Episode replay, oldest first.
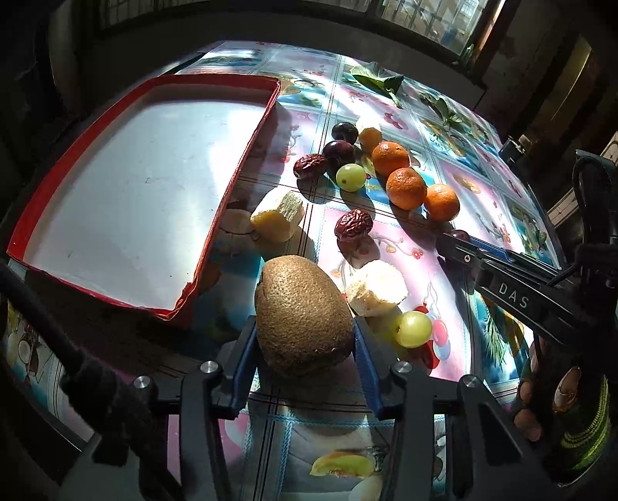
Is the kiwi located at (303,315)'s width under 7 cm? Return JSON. {"answer": true}
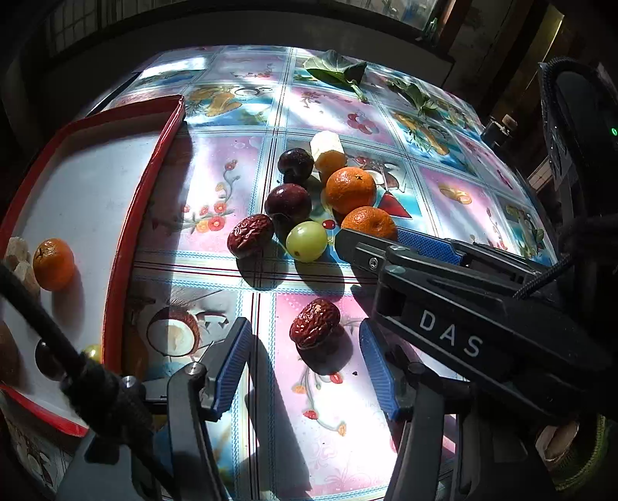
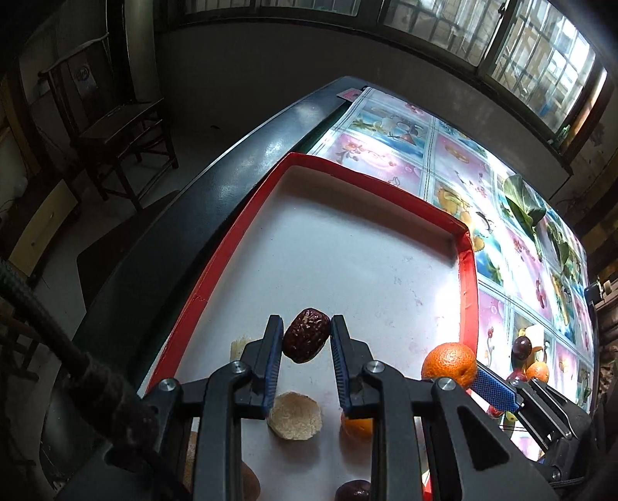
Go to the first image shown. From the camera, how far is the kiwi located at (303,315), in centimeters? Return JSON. {"answer_cm": 9.9}
